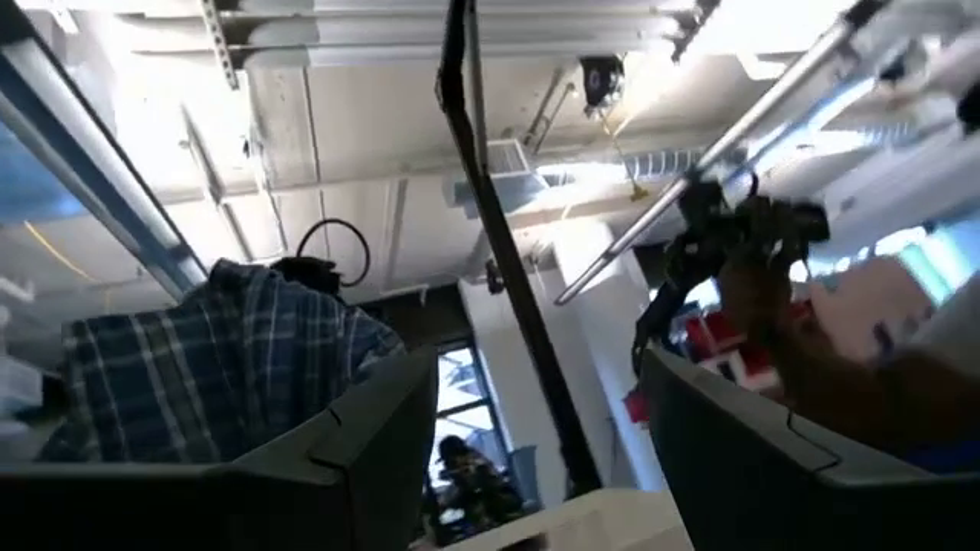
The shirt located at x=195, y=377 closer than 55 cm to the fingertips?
Yep
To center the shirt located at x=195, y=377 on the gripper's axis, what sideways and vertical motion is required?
Left: 27.5 cm, then down: 17.4 cm
